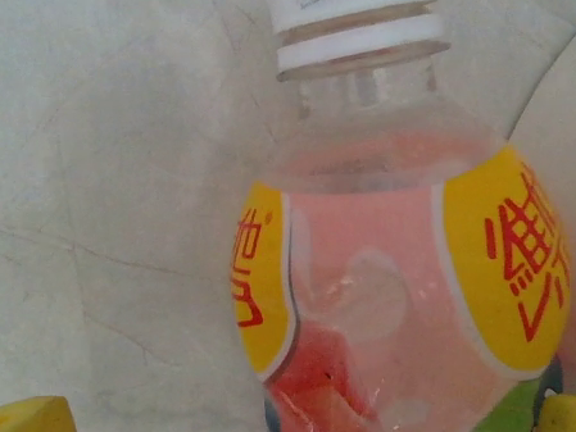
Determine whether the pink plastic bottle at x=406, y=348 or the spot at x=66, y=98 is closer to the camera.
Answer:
pink plastic bottle at x=406, y=348
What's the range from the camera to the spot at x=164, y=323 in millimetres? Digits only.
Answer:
130
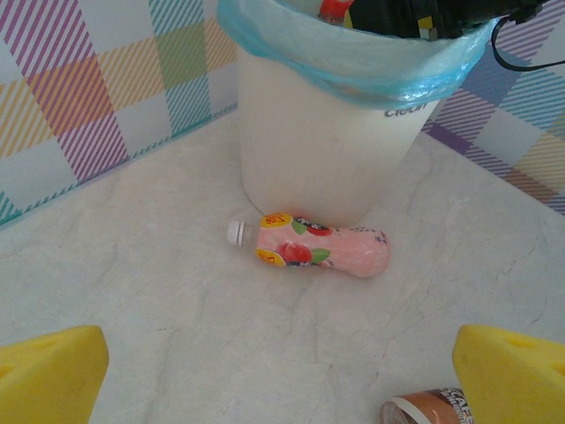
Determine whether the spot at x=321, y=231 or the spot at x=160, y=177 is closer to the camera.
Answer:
spot at x=321, y=231
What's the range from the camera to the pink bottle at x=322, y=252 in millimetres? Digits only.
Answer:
433
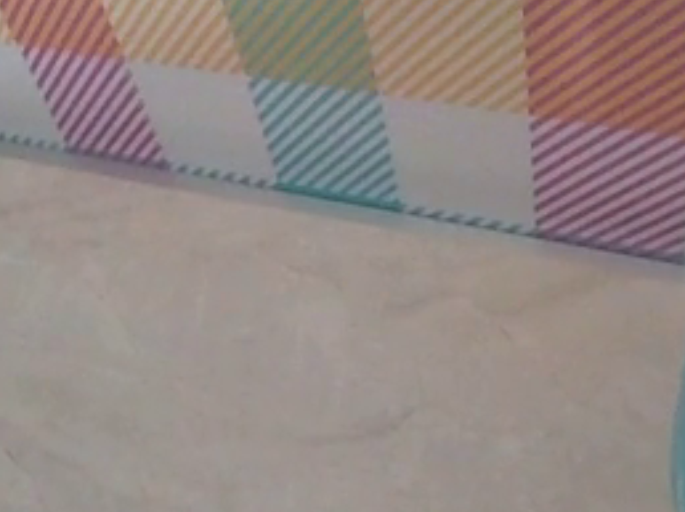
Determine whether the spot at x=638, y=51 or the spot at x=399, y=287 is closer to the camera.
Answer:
spot at x=638, y=51
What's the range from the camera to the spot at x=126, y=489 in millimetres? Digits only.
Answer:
548
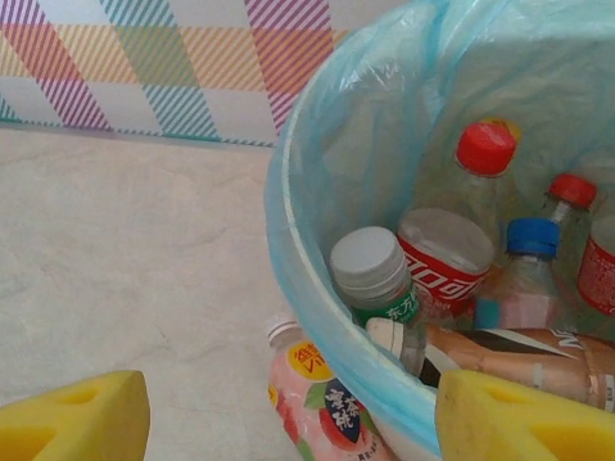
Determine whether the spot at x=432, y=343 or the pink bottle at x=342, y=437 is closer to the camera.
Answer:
spot at x=432, y=343
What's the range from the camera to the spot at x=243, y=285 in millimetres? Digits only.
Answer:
541
